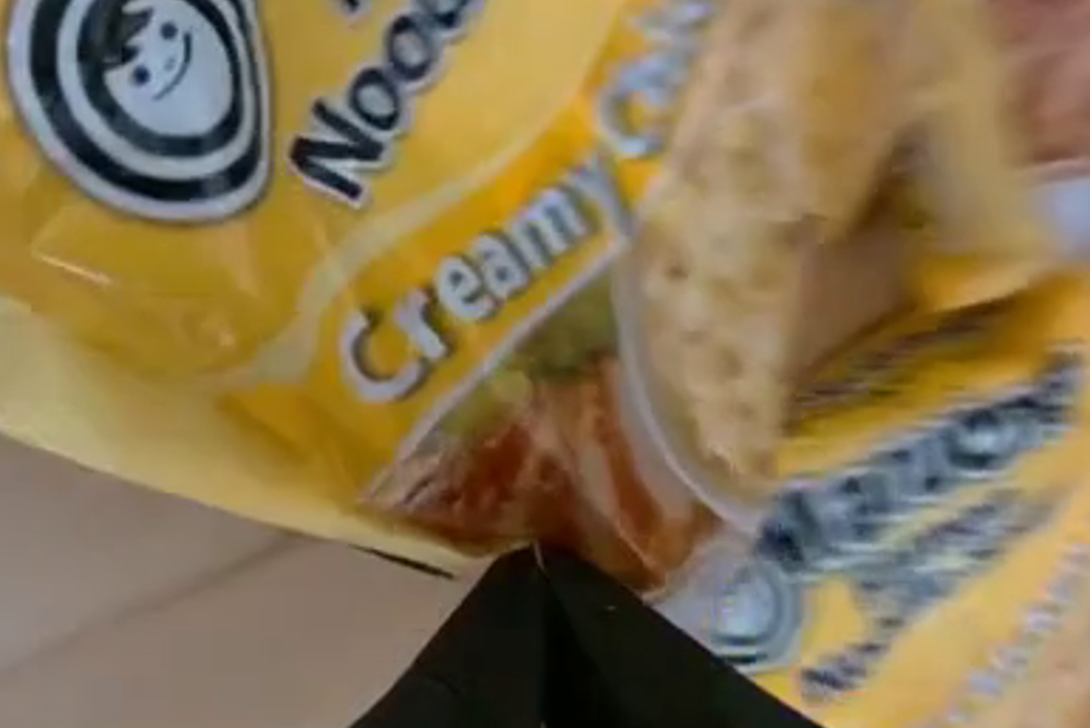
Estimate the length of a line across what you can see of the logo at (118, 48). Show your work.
Actual size ≈ 2.3 cm
Endpoints: (9, 35), (265, 67)
Size in pixels = sqrt((265 - 9)^2 + (67 - 35)^2) = 258 px
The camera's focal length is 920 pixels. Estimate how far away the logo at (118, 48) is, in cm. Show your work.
Distance from the camera = focal length * actual size / size in pixels = 920 * 2.3 / 258 = 8.2 cm
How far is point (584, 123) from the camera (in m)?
0.100
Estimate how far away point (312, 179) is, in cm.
9.3
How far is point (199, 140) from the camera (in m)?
0.088
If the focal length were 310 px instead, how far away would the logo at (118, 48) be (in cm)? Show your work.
Distance from the camera = focal length * actual size / size in pixels = 310 * 2.3 / 258 = 2.8 cm
